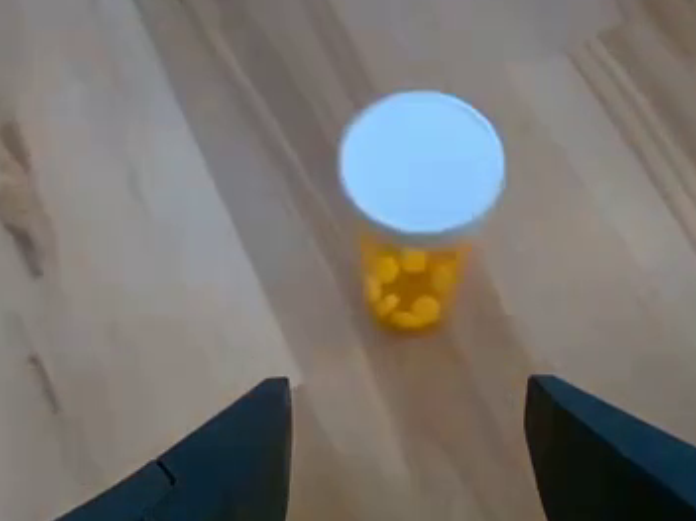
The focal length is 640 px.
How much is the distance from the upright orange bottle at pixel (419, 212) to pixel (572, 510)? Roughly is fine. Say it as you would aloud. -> Five centimetres.
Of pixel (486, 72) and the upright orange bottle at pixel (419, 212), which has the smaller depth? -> The upright orange bottle at pixel (419, 212).
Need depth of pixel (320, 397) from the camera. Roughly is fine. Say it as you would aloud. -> Fifteen centimetres.
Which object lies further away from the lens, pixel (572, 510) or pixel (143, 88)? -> Pixel (143, 88).
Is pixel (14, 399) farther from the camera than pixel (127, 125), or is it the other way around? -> Pixel (127, 125).
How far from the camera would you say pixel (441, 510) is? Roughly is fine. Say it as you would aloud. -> Fourteen centimetres.
